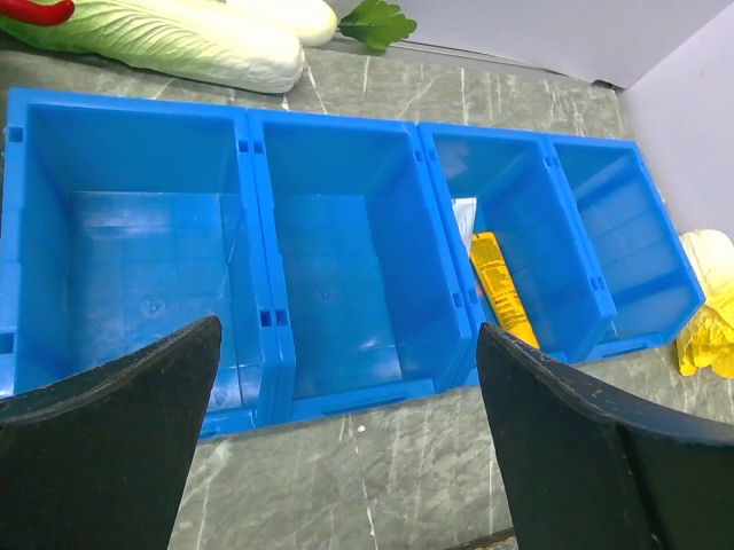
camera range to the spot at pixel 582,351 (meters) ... 0.442
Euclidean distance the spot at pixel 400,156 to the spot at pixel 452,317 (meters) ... 0.161
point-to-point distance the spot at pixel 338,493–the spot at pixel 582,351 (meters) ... 0.269
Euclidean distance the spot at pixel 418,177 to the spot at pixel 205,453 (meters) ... 0.288
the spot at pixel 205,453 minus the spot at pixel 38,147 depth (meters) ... 0.050
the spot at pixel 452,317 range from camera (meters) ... 0.355
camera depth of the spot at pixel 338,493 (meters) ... 0.380
